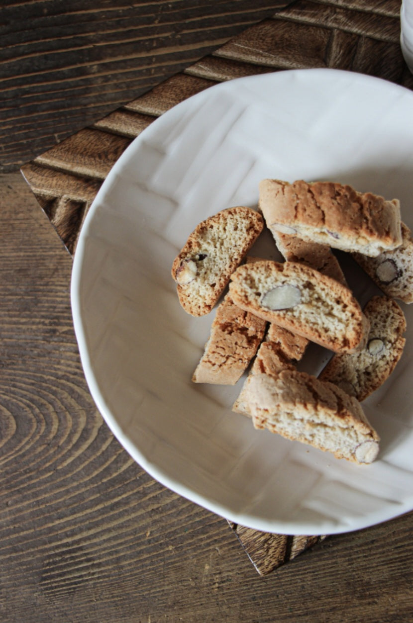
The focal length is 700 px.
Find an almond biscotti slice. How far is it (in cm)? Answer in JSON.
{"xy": [331, 216], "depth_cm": 34.7}
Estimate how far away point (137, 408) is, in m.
0.38
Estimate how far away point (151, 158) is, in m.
0.39
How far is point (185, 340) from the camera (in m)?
0.40
